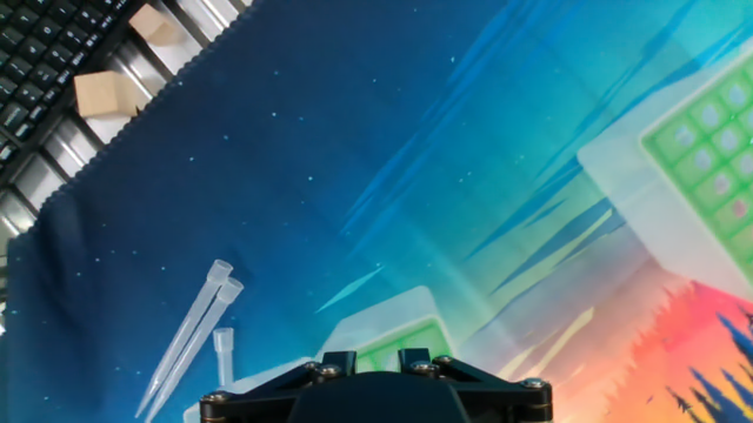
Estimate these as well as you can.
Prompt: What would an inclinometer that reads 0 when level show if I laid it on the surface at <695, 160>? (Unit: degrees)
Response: 4°

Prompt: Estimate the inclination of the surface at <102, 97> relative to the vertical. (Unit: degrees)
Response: 84°

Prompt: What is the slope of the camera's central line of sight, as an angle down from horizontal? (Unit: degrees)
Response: 86°

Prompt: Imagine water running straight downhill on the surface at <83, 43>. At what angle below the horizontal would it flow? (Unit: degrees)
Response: 4°

